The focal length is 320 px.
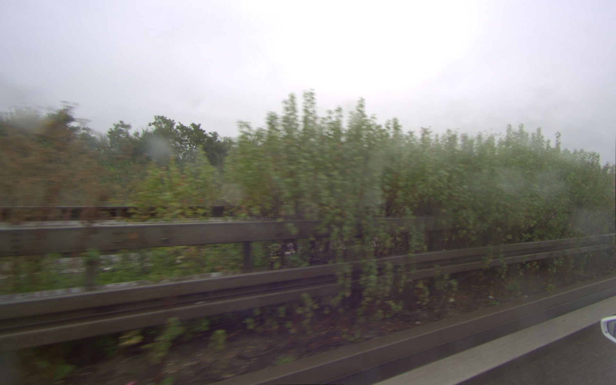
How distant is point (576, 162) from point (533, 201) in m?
2.35

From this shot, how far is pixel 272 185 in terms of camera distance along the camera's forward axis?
3.10 m

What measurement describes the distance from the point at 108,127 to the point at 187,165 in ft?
79.7

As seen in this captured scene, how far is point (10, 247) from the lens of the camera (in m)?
2.07

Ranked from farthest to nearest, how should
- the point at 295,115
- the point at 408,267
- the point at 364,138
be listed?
the point at 408,267 → the point at 364,138 → the point at 295,115

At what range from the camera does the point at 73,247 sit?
221cm

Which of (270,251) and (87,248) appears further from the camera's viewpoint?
(270,251)

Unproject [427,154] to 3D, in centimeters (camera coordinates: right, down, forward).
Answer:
(158, -52, 426)

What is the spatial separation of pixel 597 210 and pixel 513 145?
304 cm

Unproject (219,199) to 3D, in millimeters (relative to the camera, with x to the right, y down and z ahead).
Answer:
(-1423, 67, 4958)

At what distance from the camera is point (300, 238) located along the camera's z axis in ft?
9.61

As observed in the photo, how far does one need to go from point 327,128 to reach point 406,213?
1240 millimetres

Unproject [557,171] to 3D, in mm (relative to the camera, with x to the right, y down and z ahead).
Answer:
(4453, -407, 5700)

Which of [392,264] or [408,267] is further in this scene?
[408,267]

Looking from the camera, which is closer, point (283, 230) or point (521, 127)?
point (283, 230)

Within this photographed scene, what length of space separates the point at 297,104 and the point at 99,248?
2.10 metres

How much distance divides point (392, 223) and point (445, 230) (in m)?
1.17

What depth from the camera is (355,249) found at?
10.5 feet

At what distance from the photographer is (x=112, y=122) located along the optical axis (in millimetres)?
24783

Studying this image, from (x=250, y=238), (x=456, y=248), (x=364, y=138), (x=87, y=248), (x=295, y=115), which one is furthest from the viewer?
(x=456, y=248)

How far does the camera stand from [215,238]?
276 cm

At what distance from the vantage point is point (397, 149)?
3.53 metres

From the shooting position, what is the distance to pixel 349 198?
134 inches
